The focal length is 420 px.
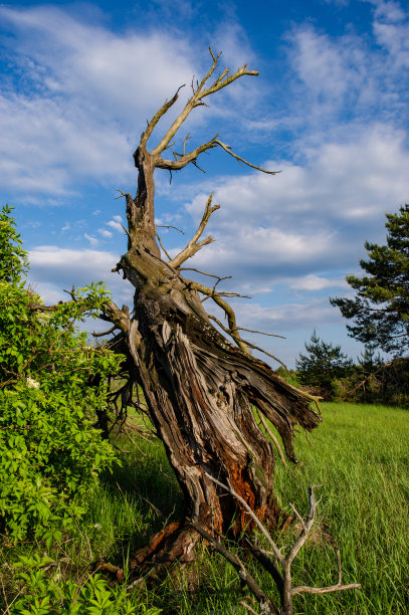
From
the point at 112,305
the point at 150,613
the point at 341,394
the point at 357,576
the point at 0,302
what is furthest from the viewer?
the point at 341,394

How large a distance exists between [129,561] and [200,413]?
1376mm

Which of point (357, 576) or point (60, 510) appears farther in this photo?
point (60, 510)

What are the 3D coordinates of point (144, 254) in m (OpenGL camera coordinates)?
(-0.73, 0.64, -5.10)

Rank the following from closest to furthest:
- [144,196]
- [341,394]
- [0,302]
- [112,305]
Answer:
[0,302], [112,305], [144,196], [341,394]

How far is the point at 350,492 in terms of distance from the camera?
4.48 metres

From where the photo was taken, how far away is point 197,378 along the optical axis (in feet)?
12.5

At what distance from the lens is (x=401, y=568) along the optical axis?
3209 mm

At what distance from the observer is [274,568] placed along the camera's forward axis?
7.45 ft

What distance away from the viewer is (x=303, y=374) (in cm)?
2069

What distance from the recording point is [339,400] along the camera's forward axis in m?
18.6

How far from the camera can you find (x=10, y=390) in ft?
12.1

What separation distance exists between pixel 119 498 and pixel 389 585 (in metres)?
3.01

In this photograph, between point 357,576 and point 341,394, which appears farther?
point 341,394

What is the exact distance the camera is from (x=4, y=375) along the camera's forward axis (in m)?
4.20

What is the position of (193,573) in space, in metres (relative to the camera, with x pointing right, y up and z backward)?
(-0.09, -2.09, -3.29)

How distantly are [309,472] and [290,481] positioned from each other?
47 cm

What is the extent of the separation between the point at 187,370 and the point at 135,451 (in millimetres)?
3709

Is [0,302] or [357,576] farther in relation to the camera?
[0,302]

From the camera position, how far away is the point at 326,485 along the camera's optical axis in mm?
4789

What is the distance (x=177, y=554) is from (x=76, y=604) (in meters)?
1.45

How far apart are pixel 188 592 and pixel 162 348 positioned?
197 cm

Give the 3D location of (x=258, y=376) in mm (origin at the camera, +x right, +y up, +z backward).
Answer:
(539, -684, -4160)
